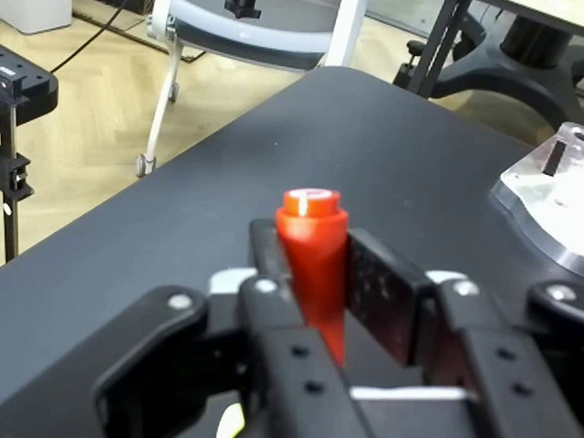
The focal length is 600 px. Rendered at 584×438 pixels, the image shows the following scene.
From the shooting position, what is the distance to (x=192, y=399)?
0.122m

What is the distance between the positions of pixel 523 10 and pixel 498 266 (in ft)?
4.160

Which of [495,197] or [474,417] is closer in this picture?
[474,417]

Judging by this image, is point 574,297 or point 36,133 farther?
point 36,133

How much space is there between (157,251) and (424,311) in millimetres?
342

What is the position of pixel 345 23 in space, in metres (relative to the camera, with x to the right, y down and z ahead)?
(0.138, -0.516, 1.590)

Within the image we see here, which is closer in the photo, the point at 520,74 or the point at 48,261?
the point at 48,261

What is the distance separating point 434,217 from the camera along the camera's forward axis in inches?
23.06

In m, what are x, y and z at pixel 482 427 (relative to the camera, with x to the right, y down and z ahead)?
(0.026, 0.028, 0.087)

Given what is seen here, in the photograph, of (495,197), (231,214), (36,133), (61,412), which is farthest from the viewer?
(36,133)

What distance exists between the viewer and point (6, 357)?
0.340 m

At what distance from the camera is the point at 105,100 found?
2050mm

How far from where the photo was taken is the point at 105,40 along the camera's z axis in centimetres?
241.4

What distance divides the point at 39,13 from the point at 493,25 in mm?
2119

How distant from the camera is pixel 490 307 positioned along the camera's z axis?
0.405 ft

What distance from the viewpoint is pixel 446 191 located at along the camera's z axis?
62.8cm

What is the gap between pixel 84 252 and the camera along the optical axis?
42.2cm

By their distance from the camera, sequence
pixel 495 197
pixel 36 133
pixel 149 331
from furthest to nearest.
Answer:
1. pixel 36 133
2. pixel 495 197
3. pixel 149 331

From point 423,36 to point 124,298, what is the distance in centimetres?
358.4

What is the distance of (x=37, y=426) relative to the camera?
8.4 cm

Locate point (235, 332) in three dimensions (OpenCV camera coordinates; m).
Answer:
(-0.012, 0.023, 0.121)

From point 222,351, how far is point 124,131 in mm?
1932

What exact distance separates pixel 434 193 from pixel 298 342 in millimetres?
535
